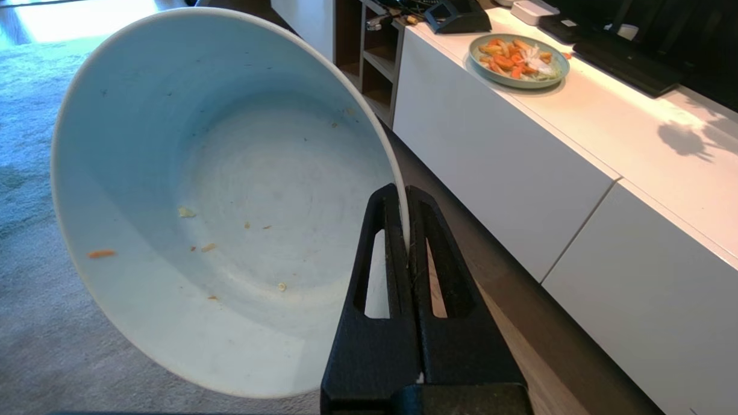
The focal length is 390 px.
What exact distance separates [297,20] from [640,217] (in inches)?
56.12

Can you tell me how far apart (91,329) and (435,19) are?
3.281ft

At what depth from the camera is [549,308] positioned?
2.916 ft

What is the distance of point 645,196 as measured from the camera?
0.57 meters

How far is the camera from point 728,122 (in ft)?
2.33

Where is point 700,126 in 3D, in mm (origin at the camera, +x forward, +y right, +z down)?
(695, 601, -147)

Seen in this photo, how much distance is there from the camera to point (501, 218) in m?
0.84

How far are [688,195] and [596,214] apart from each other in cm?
12.5

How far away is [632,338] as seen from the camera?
65.8 cm

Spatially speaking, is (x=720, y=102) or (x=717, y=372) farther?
(x=720, y=102)

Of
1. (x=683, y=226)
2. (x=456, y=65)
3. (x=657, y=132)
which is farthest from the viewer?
(x=456, y=65)

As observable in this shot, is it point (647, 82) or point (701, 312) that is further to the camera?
point (647, 82)

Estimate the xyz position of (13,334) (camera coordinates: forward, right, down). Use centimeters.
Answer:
(76.8, -71.2, 25.4)

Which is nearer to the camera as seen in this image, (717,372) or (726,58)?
(717,372)

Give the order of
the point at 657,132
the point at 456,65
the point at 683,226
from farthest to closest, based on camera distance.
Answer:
the point at 456,65, the point at 657,132, the point at 683,226

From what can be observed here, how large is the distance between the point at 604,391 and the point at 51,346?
3.653ft

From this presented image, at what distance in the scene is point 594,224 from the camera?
2.119ft

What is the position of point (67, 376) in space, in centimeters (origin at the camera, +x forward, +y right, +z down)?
(72.3, -57.0, 31.9)

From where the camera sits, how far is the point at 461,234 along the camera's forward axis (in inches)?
40.05

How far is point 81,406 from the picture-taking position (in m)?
0.69

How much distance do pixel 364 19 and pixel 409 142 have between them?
1.154ft

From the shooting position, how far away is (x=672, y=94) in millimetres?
770

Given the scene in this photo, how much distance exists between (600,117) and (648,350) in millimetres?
411
